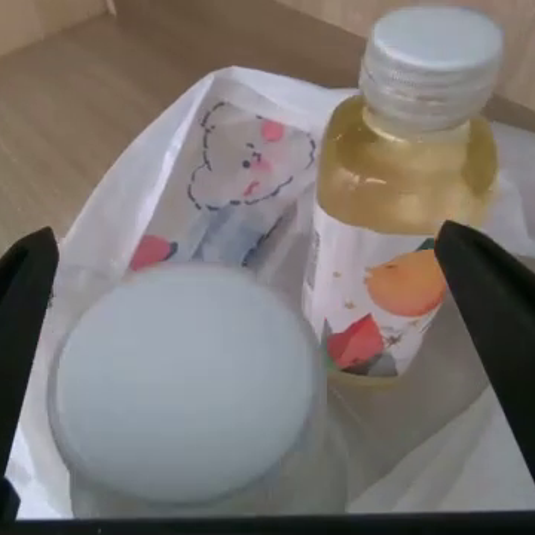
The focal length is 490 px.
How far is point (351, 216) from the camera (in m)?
0.179
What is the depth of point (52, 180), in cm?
40.6
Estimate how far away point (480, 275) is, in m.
0.102
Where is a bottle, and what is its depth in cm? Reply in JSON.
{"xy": [407, 170], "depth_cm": 16.4}
